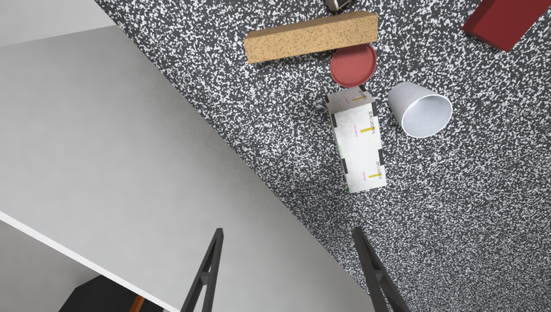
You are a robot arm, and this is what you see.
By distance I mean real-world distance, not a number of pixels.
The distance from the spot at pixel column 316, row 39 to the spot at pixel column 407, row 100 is 16 cm.
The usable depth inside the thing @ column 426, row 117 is 8 cm.
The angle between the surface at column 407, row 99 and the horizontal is 85°.
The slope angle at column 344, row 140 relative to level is 0°.
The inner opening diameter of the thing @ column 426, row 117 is 6 cm.
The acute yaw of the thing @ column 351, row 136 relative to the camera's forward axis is 23°.
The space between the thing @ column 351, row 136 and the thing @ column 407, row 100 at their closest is 3 cm.
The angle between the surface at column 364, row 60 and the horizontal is 0°.
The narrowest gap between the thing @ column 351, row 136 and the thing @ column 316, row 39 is 8 cm.
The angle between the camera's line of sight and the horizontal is 56°.
